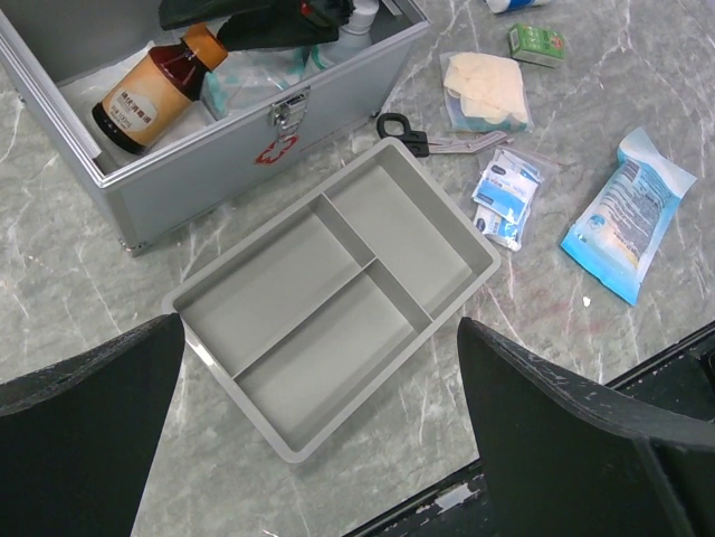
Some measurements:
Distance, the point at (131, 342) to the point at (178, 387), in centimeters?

24.5 centimeters

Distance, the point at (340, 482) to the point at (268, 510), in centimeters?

5.4 centimeters

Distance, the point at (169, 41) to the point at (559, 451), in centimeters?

43.3 centimeters

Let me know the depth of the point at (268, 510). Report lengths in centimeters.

33.1 centimeters

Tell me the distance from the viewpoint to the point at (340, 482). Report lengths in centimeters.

35.0 centimeters

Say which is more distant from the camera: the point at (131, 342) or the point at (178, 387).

the point at (178, 387)

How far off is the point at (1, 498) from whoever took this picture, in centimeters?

6.8 centimeters

